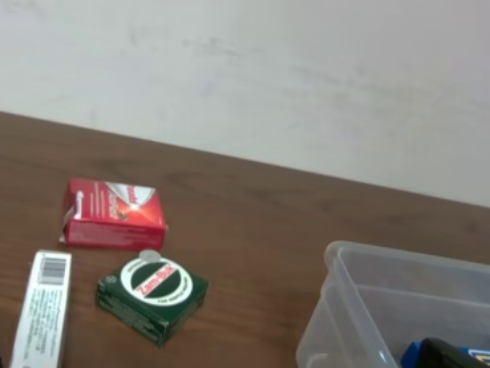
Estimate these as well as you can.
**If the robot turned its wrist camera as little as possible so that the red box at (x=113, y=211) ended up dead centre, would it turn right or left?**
Left

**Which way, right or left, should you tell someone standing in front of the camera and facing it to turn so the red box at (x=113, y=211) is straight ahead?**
Right

